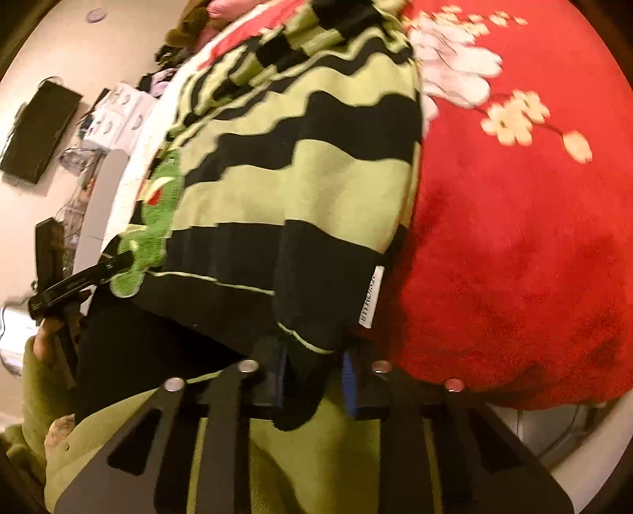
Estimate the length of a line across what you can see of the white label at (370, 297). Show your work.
True size ≈ 2.7 cm
Edges: (364, 327), (378, 265)
Size in pixels = √((378 − 364)² + (327 − 265)²) = 64 px
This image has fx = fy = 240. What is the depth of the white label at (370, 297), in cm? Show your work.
Depth = focal length × true size ÷ size in pixels = 240 × 2.7 ÷ 64 = 10.1 cm
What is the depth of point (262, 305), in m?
0.144
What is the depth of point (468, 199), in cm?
8.7
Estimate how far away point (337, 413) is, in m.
0.122
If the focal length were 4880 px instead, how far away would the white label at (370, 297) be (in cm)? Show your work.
Depth = focal length × true size ÷ size in pixels = 4880 × 2.7 ÷ 64 = 205.9 cm
